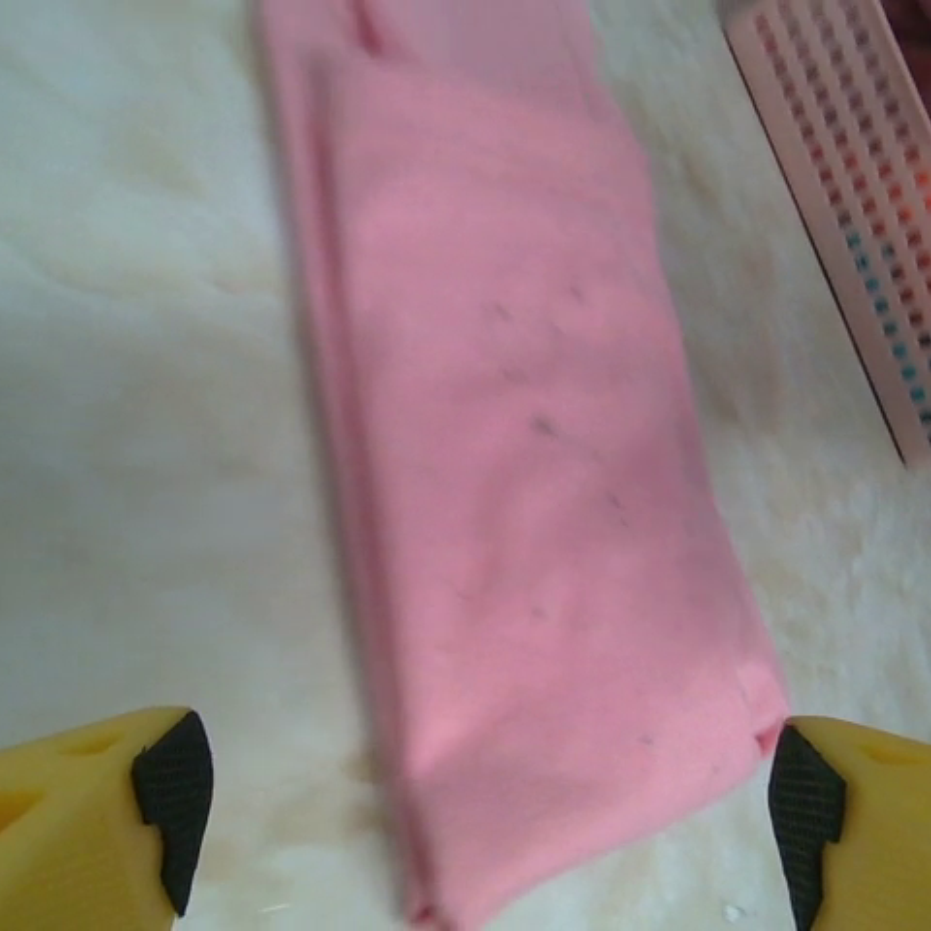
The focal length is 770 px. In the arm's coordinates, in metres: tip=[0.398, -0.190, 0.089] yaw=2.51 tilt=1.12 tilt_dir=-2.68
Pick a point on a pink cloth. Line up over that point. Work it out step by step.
Pink cloth: pixel (577, 677)
Going straight down, the gripper lands at: (217, 782)
Error right in the image ≈ 0.077 m
Error up in the image ≈ 0.027 m
Image right, in the arm's axes = (cos(yaw), sin(yaw)) = (cos(2.51), sin(2.51)) = (-0.807, 0.590)
Image up, in the arm's axes = (-sin(yaw), cos(yaw)) = (-0.590, -0.807)
Move = error right * image right + error up * image up = 0.077 * (-0.807, 0.590) + 0.027 * (-0.590, -0.807) = (-0.078, 0.024) m
Goal = tip + move = (0.398, -0.190) + (-0.078, 0.024) = (0.320, -0.166) m
Length of the move = sqrt((-0.078)^2 + 0.024^2) = 0.082 m
Lined up before the move (within 0.02 m)? 0.082 >= 0.02, so no
